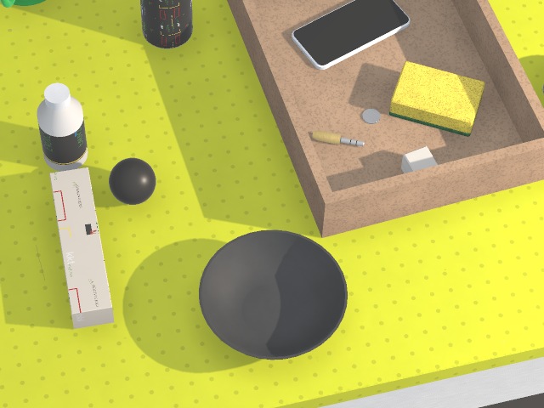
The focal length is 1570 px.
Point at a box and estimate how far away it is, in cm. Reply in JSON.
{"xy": [82, 248], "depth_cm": 183.2}
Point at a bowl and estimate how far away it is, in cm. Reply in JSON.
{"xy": [273, 294], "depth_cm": 184.2}
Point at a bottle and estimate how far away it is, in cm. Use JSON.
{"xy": [62, 129], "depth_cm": 186.2}
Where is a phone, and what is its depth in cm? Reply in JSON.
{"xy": [348, 31], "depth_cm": 205.3}
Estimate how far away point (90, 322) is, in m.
1.809
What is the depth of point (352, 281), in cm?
185.9
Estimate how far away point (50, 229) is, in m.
1.889
